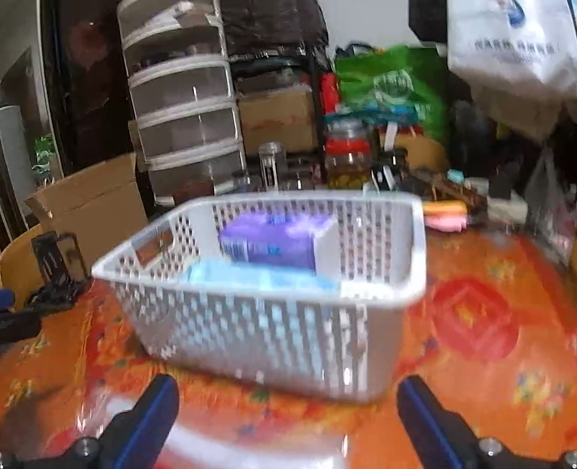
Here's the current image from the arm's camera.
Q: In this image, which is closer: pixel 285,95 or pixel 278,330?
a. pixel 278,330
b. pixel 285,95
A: a
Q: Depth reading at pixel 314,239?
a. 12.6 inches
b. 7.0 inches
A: a
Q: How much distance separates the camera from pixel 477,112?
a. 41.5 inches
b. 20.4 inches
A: a
